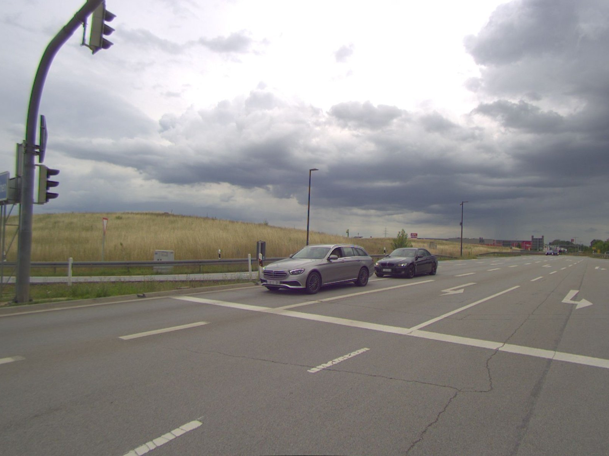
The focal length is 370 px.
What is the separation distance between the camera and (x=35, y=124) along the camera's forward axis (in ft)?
31.0

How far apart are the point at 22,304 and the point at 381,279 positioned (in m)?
11.4

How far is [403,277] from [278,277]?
6.38 m

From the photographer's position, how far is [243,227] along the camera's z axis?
40.0 m

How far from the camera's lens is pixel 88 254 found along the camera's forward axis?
26.2 meters

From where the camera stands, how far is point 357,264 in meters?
13.5

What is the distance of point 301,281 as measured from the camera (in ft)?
36.4

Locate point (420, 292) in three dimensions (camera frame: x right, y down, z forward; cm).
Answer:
(341, 182, 1097)

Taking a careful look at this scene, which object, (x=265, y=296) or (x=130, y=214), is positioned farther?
(x=130, y=214)

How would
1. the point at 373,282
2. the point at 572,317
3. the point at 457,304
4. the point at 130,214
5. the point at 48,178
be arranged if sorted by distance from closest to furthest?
1. the point at 572,317
2. the point at 457,304
3. the point at 48,178
4. the point at 373,282
5. the point at 130,214

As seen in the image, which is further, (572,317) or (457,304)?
(457,304)

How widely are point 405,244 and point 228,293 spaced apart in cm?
3233

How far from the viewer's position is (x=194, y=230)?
35064mm

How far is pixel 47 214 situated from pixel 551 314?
65169 mm

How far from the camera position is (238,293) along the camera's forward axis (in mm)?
10530

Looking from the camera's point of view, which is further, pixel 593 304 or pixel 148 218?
pixel 148 218

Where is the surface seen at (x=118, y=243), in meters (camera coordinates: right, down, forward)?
(-13.94, 1.16, 28.15)

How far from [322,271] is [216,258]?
41.8ft

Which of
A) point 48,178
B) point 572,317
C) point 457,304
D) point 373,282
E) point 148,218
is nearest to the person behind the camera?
point 572,317

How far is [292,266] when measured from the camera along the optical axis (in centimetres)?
1117

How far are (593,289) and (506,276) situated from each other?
4.50 meters

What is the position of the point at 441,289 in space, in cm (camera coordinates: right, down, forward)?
(427, 185, 1163)

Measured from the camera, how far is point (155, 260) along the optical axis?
21796 mm
